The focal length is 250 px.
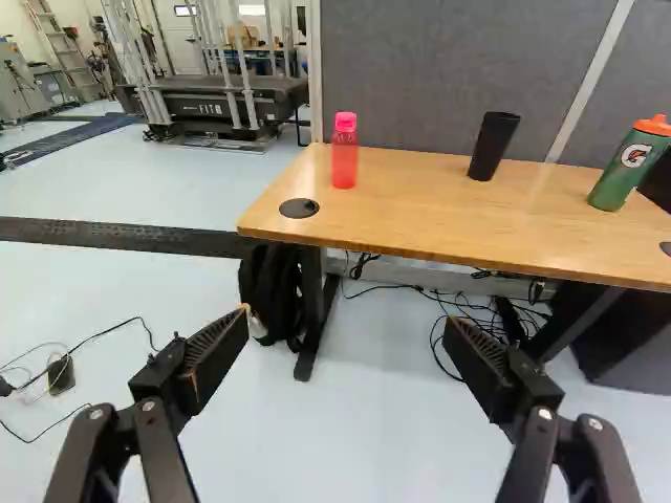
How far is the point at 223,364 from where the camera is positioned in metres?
0.15

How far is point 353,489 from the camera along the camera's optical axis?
28.49 inches

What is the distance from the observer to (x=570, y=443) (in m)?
0.10

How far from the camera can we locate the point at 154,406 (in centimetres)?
10.0

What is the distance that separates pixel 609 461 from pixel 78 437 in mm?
193

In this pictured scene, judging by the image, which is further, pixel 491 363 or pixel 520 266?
pixel 520 266

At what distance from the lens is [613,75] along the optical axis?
2.308ft

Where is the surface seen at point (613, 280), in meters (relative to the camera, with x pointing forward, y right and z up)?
(0.422, 0.469, -0.031)

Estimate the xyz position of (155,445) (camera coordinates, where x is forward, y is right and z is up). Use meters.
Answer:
(0.087, -0.068, -0.066)

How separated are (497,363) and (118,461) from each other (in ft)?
0.59

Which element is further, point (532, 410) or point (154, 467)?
point (532, 410)

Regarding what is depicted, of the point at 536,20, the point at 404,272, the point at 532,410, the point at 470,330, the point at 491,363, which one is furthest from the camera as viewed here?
the point at 404,272

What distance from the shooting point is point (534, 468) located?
0.08 meters

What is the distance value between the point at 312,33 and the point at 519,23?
59.9cm

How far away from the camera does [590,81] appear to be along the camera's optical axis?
723mm

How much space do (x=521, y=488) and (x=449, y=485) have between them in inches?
36.48

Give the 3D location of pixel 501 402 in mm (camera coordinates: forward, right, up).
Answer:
(115, 73, -66)

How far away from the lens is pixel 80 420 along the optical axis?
0.09 meters

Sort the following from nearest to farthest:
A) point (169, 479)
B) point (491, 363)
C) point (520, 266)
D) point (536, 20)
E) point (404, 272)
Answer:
point (169, 479), point (491, 363), point (520, 266), point (536, 20), point (404, 272)

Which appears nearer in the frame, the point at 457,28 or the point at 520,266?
the point at 520,266

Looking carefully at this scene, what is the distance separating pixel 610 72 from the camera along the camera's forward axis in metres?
0.70

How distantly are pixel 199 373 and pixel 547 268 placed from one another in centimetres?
53.0

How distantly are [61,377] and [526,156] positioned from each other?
193.7 cm
